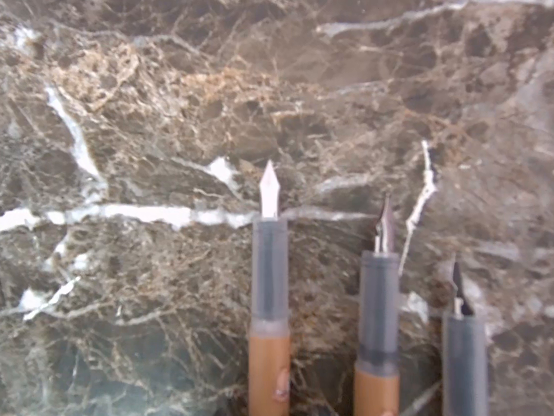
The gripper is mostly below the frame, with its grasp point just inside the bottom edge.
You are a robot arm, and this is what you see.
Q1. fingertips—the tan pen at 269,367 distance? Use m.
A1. approximately 0.012 m

